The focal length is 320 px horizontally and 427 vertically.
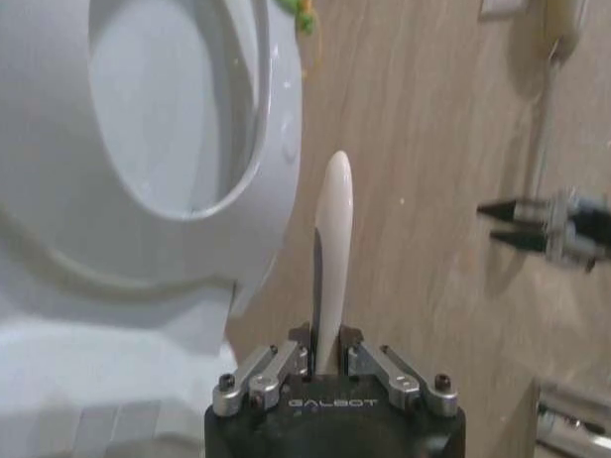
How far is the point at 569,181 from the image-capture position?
1.886 feet

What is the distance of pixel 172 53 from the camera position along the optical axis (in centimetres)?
42.0

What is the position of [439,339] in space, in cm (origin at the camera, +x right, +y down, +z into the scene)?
(26.5, 16.4, 62.0)

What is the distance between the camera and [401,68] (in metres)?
0.77

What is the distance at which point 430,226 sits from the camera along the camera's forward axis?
0.67 metres

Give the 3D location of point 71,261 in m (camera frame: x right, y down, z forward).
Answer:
(-0.218, 0.023, 0.304)

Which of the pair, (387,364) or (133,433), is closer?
(387,364)

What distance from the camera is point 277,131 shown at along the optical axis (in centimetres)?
43.1

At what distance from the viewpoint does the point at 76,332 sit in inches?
12.62

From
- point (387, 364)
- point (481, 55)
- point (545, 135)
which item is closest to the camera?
point (387, 364)

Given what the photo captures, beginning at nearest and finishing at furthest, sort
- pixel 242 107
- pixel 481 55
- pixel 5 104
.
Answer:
pixel 5 104
pixel 242 107
pixel 481 55

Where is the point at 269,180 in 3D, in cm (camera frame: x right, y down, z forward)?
(-4.6, -4.7, 42.1)

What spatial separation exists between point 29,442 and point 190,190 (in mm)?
259

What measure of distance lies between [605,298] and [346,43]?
2.254ft

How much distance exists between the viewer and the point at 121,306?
360mm

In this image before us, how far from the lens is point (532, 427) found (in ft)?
1.72

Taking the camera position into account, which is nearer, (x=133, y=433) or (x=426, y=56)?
(x=133, y=433)

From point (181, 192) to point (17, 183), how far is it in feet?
0.65

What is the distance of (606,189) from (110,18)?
2.550ft

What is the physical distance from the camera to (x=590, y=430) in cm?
45.0

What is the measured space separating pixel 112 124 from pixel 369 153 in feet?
1.82

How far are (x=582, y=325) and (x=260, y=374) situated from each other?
0.63 metres

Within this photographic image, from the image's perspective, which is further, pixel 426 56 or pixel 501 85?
pixel 426 56
